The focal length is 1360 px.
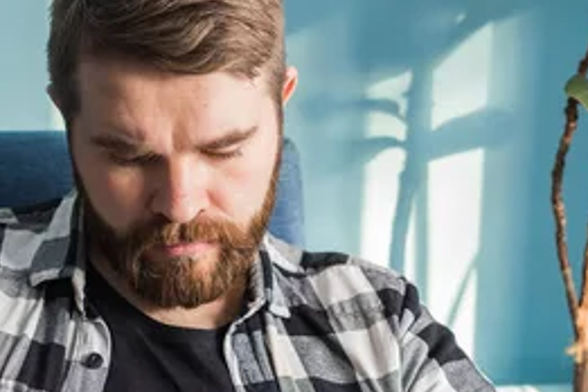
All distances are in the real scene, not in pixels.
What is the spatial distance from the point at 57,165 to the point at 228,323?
27 centimetres

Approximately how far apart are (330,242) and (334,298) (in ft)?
1.38

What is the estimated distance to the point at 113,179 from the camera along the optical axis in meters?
1.12

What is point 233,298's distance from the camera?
125cm

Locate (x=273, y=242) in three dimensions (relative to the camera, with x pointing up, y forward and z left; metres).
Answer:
(-0.04, 1.31, 0.02)

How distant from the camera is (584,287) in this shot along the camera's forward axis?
5.07 ft

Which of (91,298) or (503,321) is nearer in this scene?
(91,298)

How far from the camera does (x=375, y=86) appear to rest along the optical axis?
1.65m

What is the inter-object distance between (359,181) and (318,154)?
61 mm

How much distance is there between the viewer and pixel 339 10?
1627 millimetres

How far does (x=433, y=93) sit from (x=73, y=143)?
24.4 inches

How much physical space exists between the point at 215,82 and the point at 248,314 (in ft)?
0.76

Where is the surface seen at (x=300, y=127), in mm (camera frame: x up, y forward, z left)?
(82, 1644, -8)

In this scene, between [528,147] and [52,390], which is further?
[528,147]

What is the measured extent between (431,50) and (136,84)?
25.4 inches

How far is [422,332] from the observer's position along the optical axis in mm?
1253

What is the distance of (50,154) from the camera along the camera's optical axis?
1.35 m

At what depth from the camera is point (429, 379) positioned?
1.23 m

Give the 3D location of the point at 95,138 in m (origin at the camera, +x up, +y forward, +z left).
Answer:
(0.05, 1.11, 0.16)

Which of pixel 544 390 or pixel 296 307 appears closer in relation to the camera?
pixel 296 307

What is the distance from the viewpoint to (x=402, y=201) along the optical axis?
5.55ft
